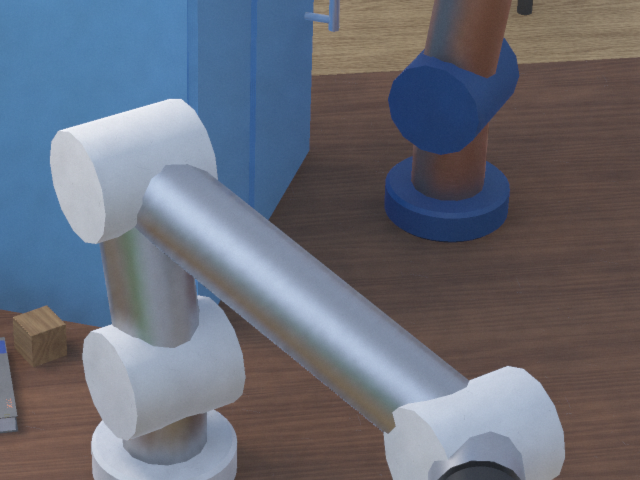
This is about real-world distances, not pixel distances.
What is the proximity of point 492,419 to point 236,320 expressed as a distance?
500 millimetres

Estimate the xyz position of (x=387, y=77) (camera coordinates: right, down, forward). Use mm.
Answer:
(75, -182, 2564)

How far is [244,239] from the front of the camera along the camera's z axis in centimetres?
178.9

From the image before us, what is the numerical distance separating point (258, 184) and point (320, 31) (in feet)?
6.188

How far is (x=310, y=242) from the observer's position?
7.482ft

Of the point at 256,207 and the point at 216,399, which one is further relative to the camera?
the point at 256,207

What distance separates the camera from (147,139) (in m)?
1.817

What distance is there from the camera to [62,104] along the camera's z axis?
202.6 centimetres

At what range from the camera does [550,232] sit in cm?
230.8

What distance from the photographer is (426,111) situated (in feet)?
7.290

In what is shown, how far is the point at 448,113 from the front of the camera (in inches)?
87.07

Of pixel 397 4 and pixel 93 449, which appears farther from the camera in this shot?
pixel 397 4

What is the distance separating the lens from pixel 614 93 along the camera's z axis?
2.548m

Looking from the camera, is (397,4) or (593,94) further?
(397,4)

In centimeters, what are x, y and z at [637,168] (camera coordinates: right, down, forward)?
(33.4, -7.5, 241.6)

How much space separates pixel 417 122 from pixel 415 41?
6.116 ft

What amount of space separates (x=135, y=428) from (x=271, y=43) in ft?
1.587
